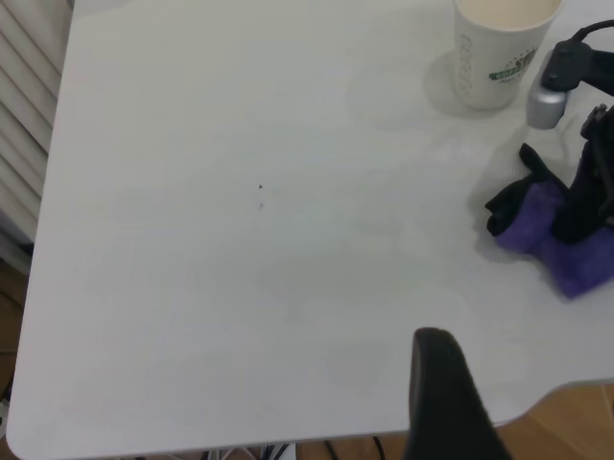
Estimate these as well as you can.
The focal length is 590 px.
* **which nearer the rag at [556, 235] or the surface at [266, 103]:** rag at [556, 235]
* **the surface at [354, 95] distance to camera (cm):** 59.4
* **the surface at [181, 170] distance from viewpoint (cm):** 56.9
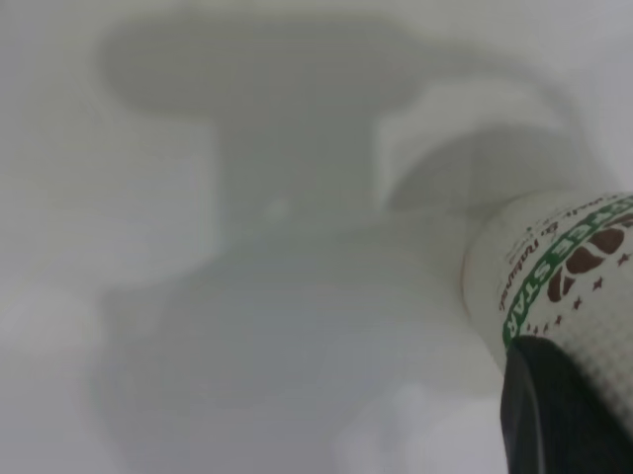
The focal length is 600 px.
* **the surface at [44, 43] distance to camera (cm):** 19.3
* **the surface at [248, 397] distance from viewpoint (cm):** 22.2
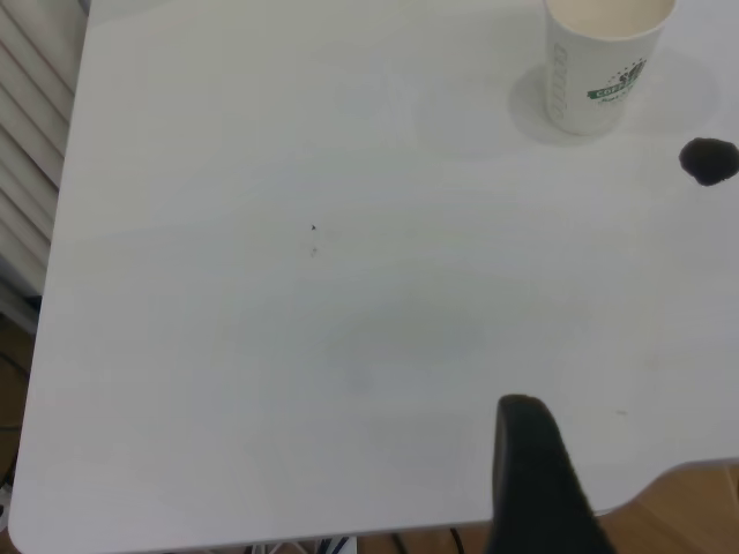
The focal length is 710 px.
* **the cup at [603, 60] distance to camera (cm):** 47.4
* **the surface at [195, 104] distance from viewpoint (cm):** 62.1
